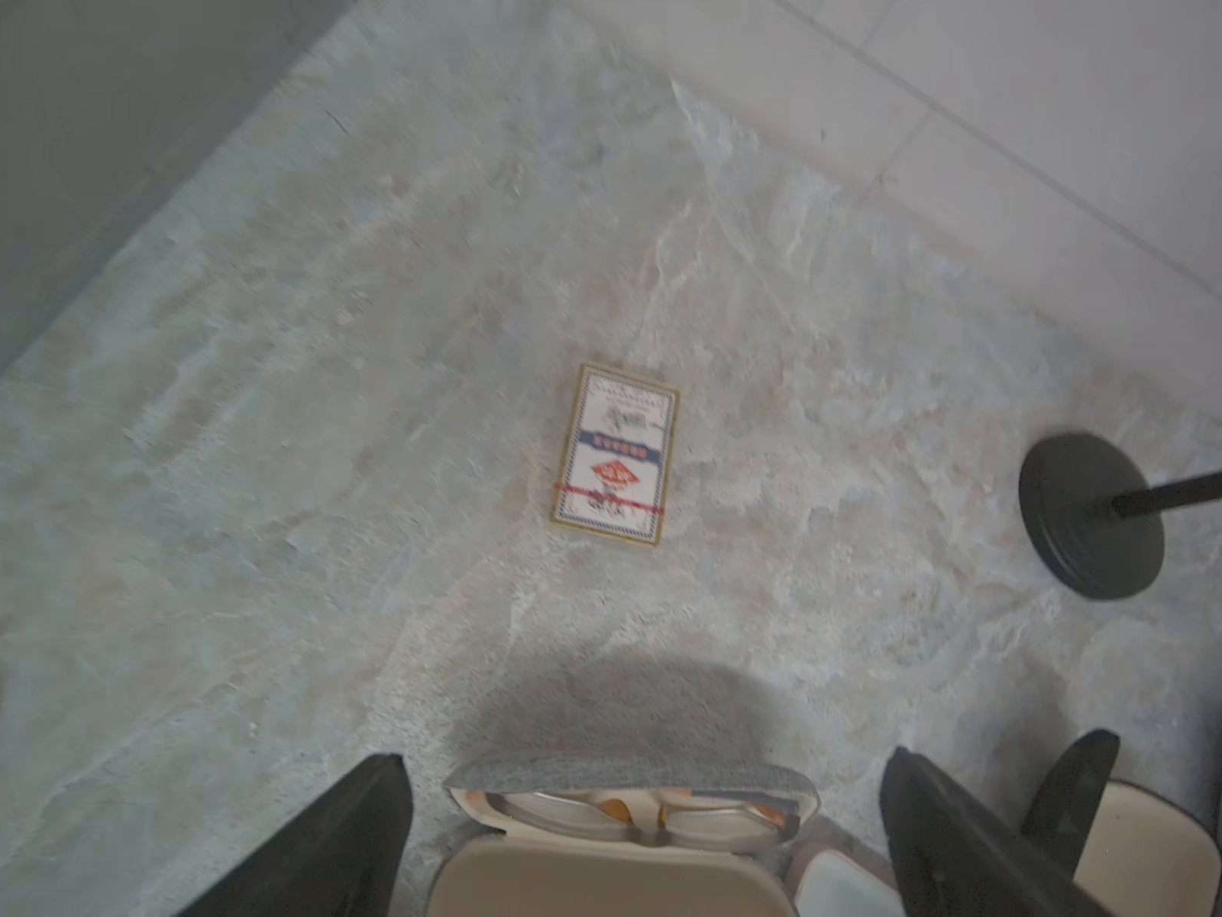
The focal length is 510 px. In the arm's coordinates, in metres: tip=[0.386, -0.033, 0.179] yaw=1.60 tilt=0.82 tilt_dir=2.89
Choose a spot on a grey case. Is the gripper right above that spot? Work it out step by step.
Grey case: pixel (633, 775)
Where the gripper would land: (548, 700)
Gap right in the picture ≈ 0.029 m
Gap up in the picture ≈ -0.023 m
Picture right, in the arm's axes = (cos(yaw), sin(yaw)) = (cos(1.60), sin(1.60)) = (-0.029, 1.000)
Picture up, in the arm's axes = (-sin(yaw), cos(yaw)) = (-1.000, -0.029)
Move = gap right × picture right + gap up × picture up = 0.029 × (-0.029, 1.000) + (-0.023) × (-1.000, -0.029) = (0.022, 0.030) m
Target = tip + move = (0.386, -0.033) + (0.022, 0.030) = (0.408, -0.003) m
Distance to move = √(0.022² + 0.030²) = 0.037 m
Lined up (within 0.02 m)? 0.037 ≥ 0.02, so no
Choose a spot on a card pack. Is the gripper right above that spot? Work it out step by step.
Card pack: pixel (616, 455)
Where the gripper would land: (548, 700)
Gap right in the picture ≈ 0.027 m
Gap up in the picture ≈ 0.113 m
Picture right, in the arm's axes = (cos(yaw), sin(yaw)) = (cos(1.60), sin(1.60)) = (-0.029, 1.000)
Picture up, in the arm's axes = (-sin(yaw), cos(yaw)) = (-1.000, -0.029)
Move = gap right × picture right + gap up × picture up = 0.027 × (-0.029, 1.000) + 0.113 × (-1.000, -0.029) = (-0.114, 0.024) m
Target = tip + move = (0.386, -0.033) + (-0.114, 0.024) = (0.272, -0.009) m
Distance to move = √((-0.114)² + 0.024²) = 0.116 m
Lined up (within 0.02 m)? 0.116 ≥ 0.02, so no
